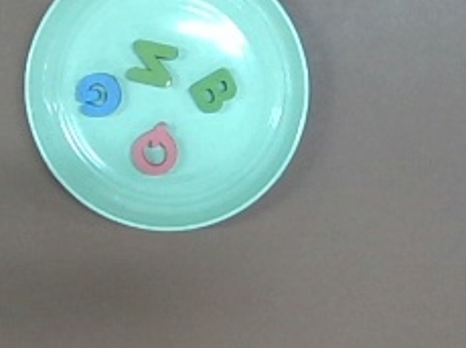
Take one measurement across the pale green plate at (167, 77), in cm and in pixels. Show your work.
Physical span: about 19.9 cm
Edges: (25, 89), (306, 89)
Apparent span = 306 - 25 = 281 px
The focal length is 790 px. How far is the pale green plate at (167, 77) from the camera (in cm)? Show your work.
Depth = focal length * physical span / apparent span = 790 * 19.9 / 281 = 55.9 cm
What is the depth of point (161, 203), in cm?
57.3
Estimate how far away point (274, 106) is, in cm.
56.5
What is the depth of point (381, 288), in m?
0.59
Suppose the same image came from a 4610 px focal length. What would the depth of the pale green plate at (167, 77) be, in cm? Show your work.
Depth = focal length * physical span / apparent span = 4610 * 19.9 / 281 = 326.5 cm
